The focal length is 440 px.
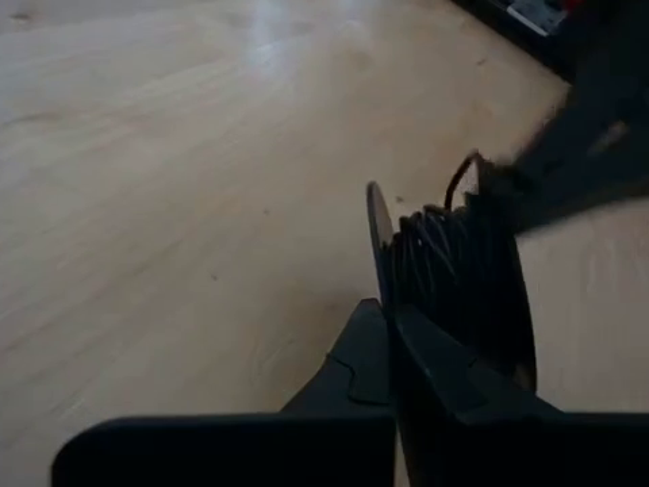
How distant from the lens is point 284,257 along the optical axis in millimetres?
152

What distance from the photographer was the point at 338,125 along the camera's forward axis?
0.214m

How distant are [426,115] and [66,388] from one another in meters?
0.221

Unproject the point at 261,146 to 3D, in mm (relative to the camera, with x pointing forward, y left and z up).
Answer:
(183, 26, 40)

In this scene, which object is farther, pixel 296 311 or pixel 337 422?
pixel 296 311

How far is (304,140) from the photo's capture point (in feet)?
0.647

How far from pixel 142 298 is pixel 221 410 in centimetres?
3.8

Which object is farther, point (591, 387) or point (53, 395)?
point (591, 387)

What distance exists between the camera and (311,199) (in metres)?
0.175

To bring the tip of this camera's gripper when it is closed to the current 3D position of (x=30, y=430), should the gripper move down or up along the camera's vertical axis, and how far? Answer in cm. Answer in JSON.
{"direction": "down", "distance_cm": 2.0}

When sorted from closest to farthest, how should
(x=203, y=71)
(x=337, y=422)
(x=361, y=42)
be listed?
(x=337, y=422), (x=203, y=71), (x=361, y=42)

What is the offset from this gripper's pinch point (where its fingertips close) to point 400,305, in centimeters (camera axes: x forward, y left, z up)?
(-0.4, -0.1, 0.5)

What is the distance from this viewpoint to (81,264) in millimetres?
124

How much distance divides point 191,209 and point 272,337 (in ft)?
0.173

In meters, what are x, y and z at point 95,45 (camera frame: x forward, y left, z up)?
(0.184, 0.093, 0.081)

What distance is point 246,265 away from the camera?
14.4 cm

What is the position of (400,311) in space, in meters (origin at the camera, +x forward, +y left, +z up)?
(0.096, -0.017, -0.015)

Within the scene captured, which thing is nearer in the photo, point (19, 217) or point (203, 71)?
point (19, 217)

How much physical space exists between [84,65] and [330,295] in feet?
0.429

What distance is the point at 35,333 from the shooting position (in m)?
0.110

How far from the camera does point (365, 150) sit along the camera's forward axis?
209mm

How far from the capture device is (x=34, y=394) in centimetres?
10.2

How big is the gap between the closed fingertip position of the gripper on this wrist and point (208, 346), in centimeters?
5.1

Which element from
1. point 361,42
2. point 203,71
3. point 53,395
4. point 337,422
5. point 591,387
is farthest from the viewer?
point 361,42

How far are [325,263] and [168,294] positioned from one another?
54mm

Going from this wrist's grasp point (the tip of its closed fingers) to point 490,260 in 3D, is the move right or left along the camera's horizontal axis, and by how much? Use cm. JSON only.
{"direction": "right", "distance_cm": 2.6}

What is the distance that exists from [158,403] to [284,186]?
0.304 feet
